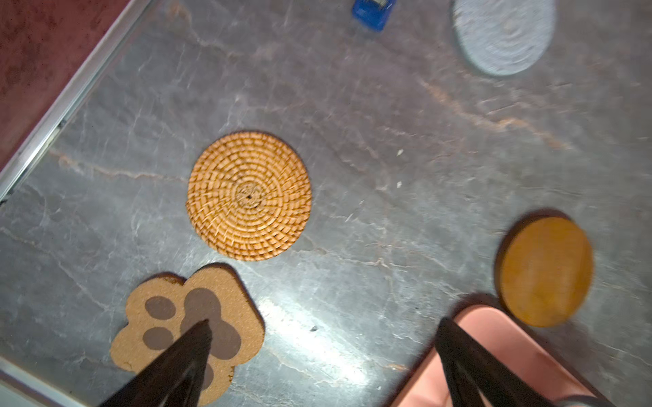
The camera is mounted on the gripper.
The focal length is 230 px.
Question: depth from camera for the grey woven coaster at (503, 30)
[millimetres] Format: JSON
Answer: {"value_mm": 221}

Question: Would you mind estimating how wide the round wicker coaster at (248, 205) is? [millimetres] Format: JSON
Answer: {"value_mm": 108}

